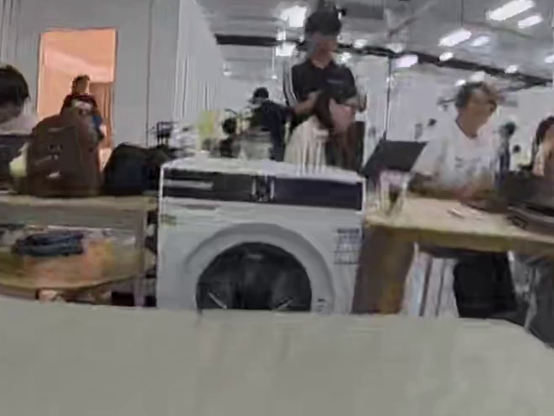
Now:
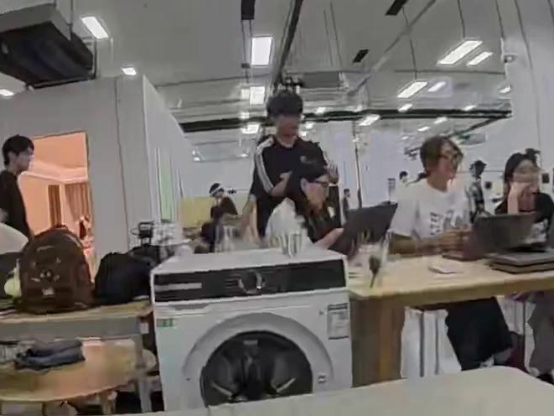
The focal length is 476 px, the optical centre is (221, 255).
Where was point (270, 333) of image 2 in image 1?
[275, 247]
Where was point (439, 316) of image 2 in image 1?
[447, 264]
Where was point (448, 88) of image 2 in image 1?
[493, 45]
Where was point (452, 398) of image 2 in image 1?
[451, 346]
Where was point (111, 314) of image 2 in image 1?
[115, 205]
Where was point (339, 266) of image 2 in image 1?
[356, 190]
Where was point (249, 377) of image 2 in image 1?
[247, 290]
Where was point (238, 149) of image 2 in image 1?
[269, 70]
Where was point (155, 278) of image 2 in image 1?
[165, 173]
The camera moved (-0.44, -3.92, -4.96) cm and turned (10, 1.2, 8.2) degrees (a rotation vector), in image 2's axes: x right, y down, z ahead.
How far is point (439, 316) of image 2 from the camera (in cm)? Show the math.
Same point in image 1: (447, 264)
Lens distortion: too large to triangulate
Estimated depth ≈ 217.3 cm
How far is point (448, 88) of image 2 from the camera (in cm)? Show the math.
Same point in image 1: (493, 45)
Lens distortion: too large to triangulate
Estimated depth ≈ 763.6 cm
